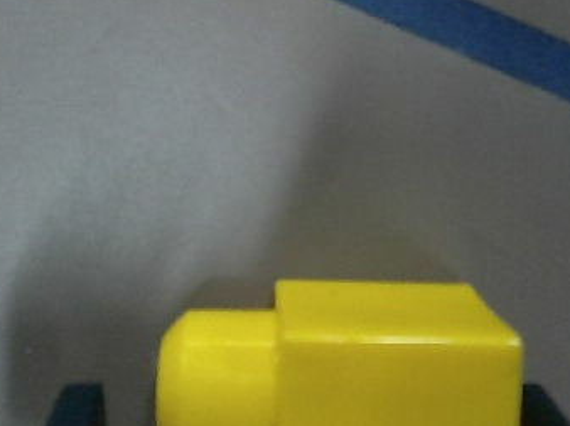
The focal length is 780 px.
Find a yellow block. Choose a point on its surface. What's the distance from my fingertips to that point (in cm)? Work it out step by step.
Where the fingertips would meet: pixel (309, 407), depth ≈ 16.0 cm
Yellow block: pixel (370, 393), depth ≈ 12.0 cm
Ahead = object depth - fingertip depth = 12.0 - 16.0 = -4.0 cm
Right of the fingertips ≈ 0.6 cm
Down from the fingertips ≈ -1.7 cm
Total distance = sqrt(ahead^2 + right^2 + down^2) = sqrt((-4.0)^2 + 0.6^2 + (-1.7)^2) = 4.4 cm
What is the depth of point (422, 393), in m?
0.12
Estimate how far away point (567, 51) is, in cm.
14.8
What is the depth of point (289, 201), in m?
0.15
